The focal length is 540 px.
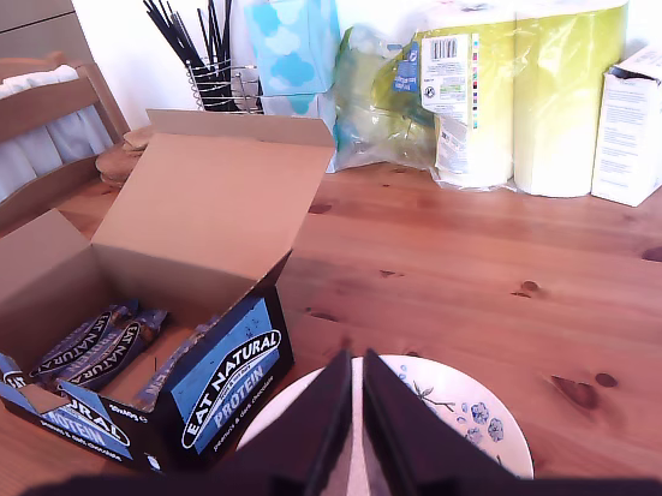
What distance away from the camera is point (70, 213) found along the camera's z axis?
85.5 centimetres

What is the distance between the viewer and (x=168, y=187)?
562mm

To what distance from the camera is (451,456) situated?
8.2 centimetres

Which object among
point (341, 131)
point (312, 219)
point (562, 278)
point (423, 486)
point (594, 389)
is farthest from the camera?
point (341, 131)

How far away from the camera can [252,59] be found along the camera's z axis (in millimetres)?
905

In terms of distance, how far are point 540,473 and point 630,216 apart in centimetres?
36.1

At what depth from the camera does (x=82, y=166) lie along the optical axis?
95.6 centimetres

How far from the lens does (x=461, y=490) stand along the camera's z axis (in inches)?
2.16

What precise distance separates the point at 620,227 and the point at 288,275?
36.6 cm

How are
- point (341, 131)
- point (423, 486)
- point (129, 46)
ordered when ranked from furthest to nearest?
point (129, 46), point (341, 131), point (423, 486)

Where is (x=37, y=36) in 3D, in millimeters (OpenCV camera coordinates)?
(-1248, -901, 2374)

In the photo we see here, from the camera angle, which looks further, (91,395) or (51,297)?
(51,297)

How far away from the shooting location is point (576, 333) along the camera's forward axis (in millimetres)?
461

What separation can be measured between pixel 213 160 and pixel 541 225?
36.9 cm

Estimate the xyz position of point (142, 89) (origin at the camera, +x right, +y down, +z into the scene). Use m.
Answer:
(-0.368, -0.310, 1.082)

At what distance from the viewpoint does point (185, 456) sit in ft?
1.237

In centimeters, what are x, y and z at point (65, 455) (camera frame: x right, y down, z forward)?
(-21.1, 16.5, 43.9)

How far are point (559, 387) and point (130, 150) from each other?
78.8cm

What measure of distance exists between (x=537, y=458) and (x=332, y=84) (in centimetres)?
58.4

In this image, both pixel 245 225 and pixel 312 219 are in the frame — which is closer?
pixel 245 225

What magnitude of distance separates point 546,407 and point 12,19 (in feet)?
8.682

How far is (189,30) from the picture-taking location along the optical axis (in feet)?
3.075

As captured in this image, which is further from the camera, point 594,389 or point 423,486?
point 594,389
